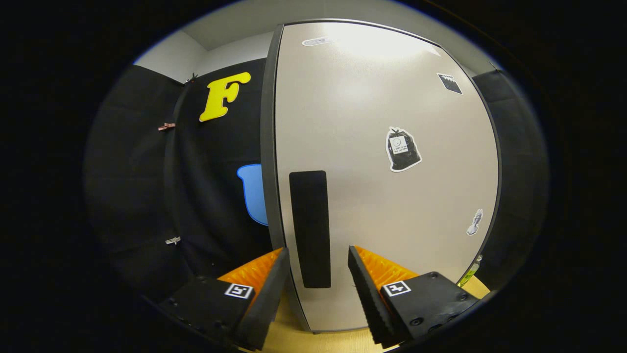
Question: Find the depth of the point at (250, 178).
Answer: It's about 614 millimeters away.

Question: Tell me the distance from the viewpoint to the point at (190, 202).
Answer: It's about 590 millimeters away.

Question: distance from camera to the point at (206, 202)?
Answer: Looks like 601 millimeters.

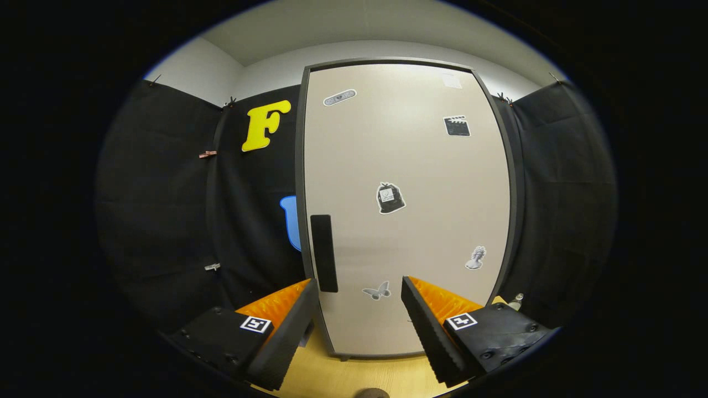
Question: Find the depth of the shoe cabinet door located at (406, 215).
Answer: It's about 261 millimeters away.

Question: Tell me the distance from the viewpoint to the clapperboard sticker located at (457, 126).
Answer: It's about 235 millimeters away.

Question: distance from camera to the plaster-shaped sticker located at (340, 97)?
Answer: Looks like 265 millimeters.

